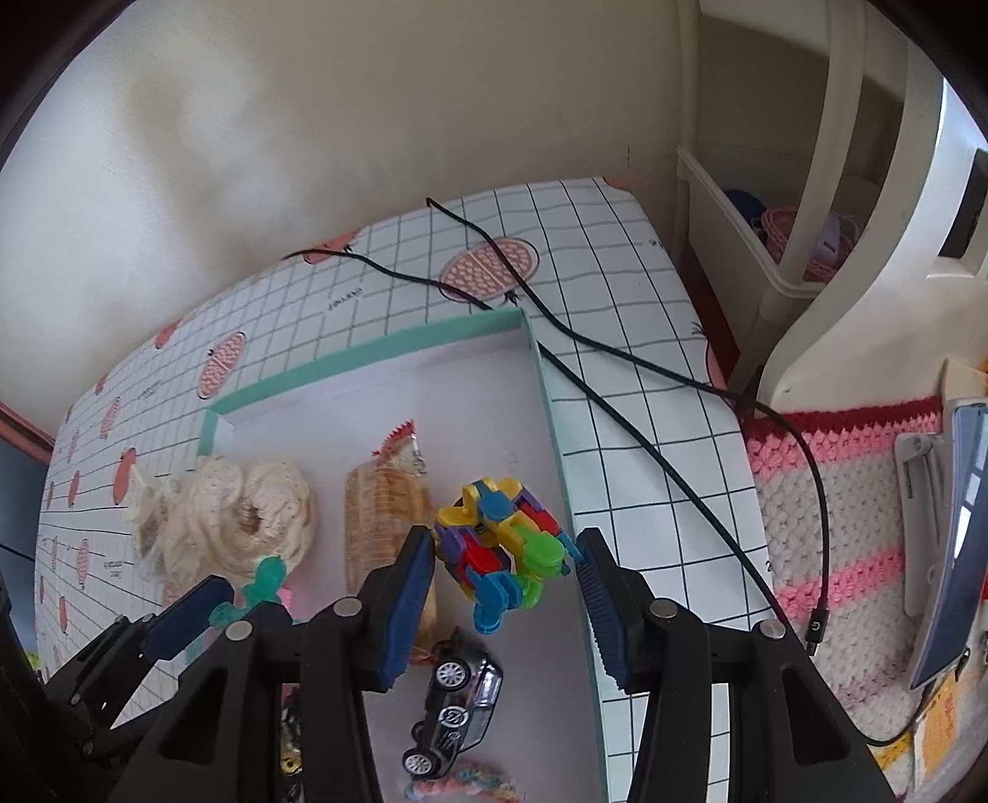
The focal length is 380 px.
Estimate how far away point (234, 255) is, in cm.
36.0
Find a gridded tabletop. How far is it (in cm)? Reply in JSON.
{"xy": [614, 477], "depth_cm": 16.8}
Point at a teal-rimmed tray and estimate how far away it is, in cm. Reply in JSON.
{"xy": [370, 361], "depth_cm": 20.3}
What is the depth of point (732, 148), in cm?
24.0
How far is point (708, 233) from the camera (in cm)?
27.8
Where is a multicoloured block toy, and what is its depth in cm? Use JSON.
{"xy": [500, 547], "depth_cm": 10.6}
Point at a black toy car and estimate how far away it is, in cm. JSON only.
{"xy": [454, 710], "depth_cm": 11.2}
